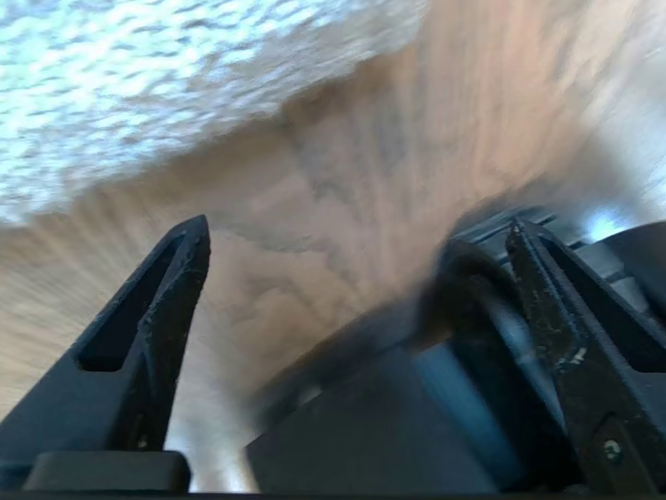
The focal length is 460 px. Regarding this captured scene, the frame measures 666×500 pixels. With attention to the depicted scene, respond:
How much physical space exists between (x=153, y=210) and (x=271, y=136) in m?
0.060

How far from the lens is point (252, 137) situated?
0.186 meters

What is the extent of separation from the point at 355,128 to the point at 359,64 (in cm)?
3.4

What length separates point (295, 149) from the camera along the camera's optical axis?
204 mm

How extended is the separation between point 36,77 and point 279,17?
7.4 centimetres

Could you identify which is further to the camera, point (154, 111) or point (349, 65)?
point (349, 65)

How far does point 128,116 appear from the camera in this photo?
0.482 feet

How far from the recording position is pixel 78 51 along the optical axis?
4.69 inches

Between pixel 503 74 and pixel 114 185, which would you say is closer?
pixel 114 185

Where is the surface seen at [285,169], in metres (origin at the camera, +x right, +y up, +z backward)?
(-0.023, 0.038, -0.212)

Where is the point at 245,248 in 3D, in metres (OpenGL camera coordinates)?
(-0.048, 0.001, -0.246)

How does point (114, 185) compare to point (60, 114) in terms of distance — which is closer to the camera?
point (60, 114)

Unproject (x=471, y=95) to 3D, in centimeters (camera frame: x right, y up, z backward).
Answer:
(7.1, 8.0, -23.6)

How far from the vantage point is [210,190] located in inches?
7.84

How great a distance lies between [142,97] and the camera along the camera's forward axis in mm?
143

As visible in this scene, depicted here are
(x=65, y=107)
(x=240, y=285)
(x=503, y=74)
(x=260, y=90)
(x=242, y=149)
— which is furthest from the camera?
(x=240, y=285)

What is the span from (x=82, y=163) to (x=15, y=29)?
55 mm

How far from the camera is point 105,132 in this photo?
14.7 centimetres

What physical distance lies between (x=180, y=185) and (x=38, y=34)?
0.084 metres

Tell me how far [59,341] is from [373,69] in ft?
0.696

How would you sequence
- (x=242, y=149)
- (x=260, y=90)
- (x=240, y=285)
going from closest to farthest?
(x=260, y=90) → (x=242, y=149) → (x=240, y=285)

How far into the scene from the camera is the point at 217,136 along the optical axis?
17.5 cm

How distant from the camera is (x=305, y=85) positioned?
6.97 inches
